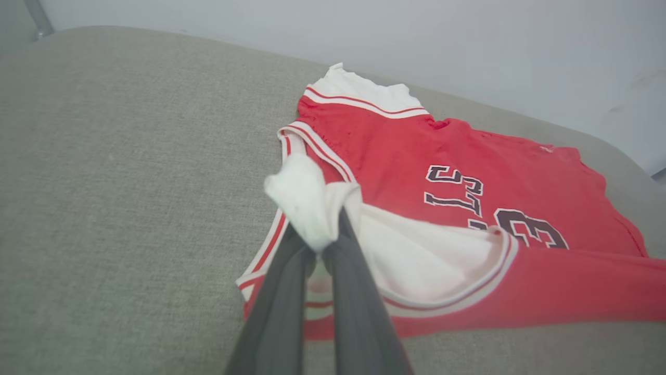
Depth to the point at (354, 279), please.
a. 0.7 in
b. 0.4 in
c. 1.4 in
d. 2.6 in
d
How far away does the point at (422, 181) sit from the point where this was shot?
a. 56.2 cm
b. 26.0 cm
b
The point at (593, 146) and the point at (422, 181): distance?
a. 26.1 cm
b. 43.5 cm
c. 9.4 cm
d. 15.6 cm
b
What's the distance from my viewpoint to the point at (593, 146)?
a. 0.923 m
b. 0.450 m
b
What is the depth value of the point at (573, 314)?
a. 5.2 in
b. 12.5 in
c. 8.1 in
c
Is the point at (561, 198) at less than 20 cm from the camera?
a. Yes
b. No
b
